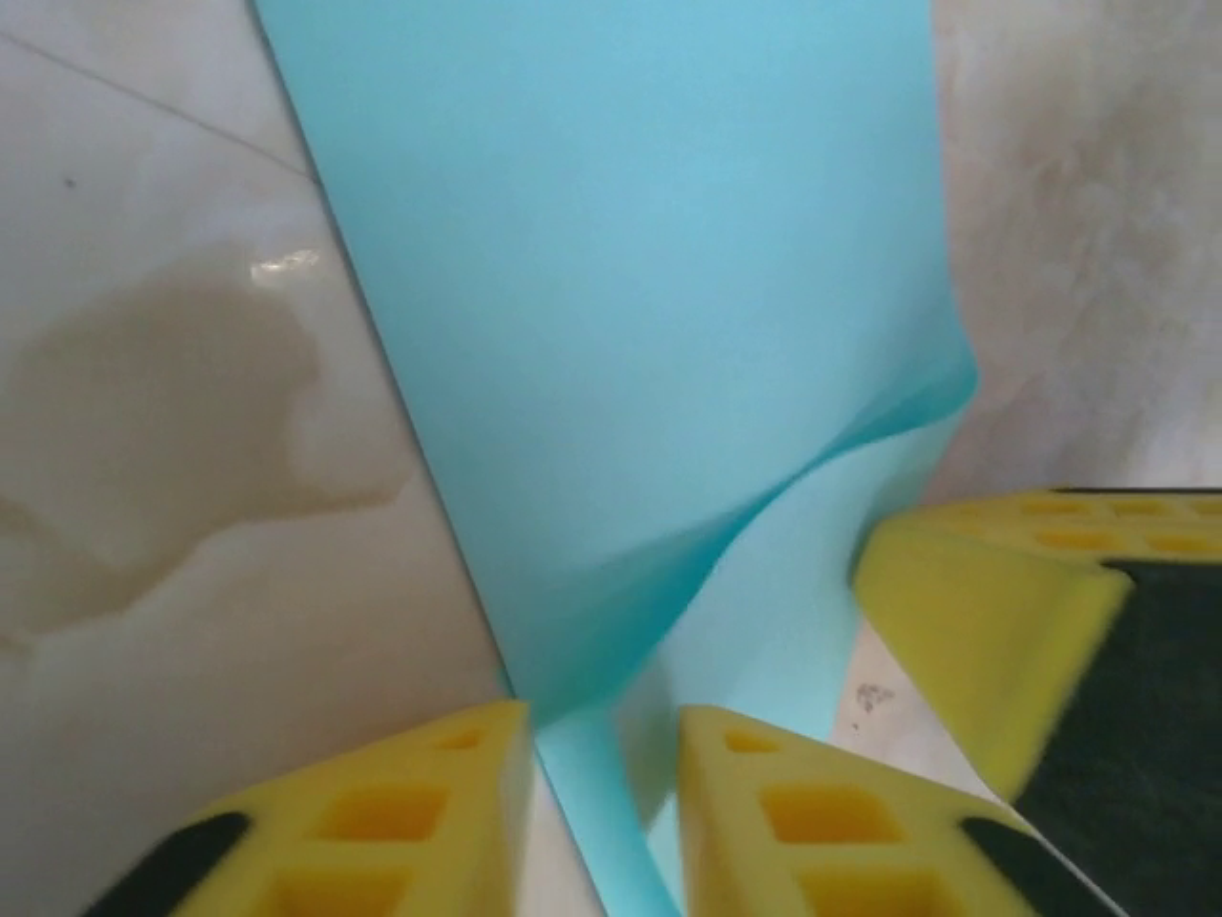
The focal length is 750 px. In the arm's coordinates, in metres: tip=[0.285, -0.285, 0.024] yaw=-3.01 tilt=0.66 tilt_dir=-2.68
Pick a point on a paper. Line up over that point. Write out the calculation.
Paper: at (631, 287)
Where the gripper would land: (564, 706)
Offset right in the picture ≈ 0.009 m
Offset up in the picture ≈ 0.054 m
Picture right, in the arm's axes = (cos(yaw), sin(yaw)) = (cos(-3.01), sin(-3.01)) = (-0.991, -0.131)
Picture up, in the arm's axes = (-sin(yaw), cos(yaw)) = (0.131, -0.991)
Move = offset right × picture right + offset up × picture up = 0.009 × (-0.991, -0.131) + 0.054 × (0.131, -0.991) = (-0.002, -0.055) m
New position = tip + move = (0.285, -0.285) + (-0.002, -0.055) = (0.283, -0.340) m
Length of the move = √((-0.002)² + (-0.055)²) = 0.055 m
Lined up to begin with (within 0.02 m)? 0.055 ≥ 0.02, so no
